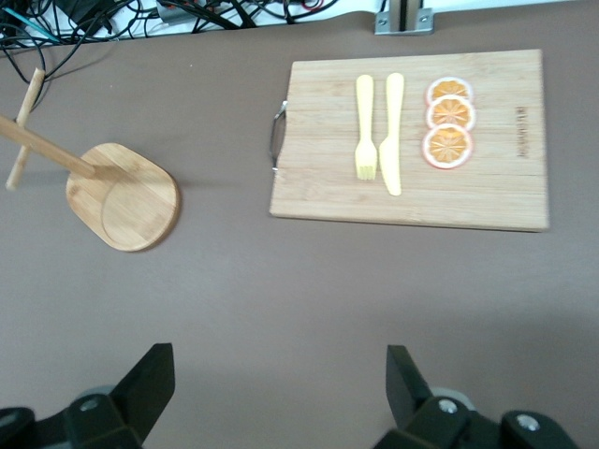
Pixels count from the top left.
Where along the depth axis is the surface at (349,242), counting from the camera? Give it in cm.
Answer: 46.1 cm
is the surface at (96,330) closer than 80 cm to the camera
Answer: Yes
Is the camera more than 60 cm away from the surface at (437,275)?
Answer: No
